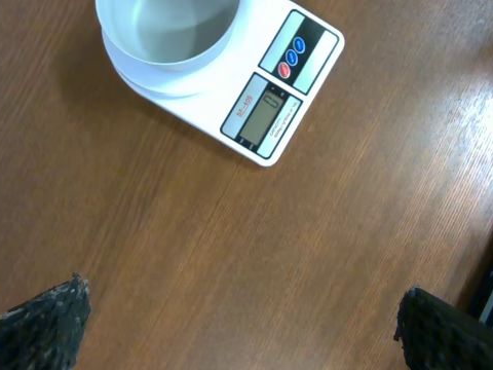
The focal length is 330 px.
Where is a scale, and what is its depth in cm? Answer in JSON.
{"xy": [242, 98], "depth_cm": 32.1}
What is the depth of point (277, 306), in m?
0.325
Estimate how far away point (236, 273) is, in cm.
33.0
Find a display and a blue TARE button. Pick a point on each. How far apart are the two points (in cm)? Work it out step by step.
Display: pixel (254, 130), depth ≈ 32.2 cm
Blue TARE button: pixel (300, 44), depth ≈ 32.5 cm
Gap in the image plane ≈ 9.6 cm
Depth gap = 32.5 − 32.2 = 0.3 cm
Distance = √(gap in the image plane² + depth gap²) = √(9.6² + 0.3²) = 9.6 cm
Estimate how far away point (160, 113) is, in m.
0.347
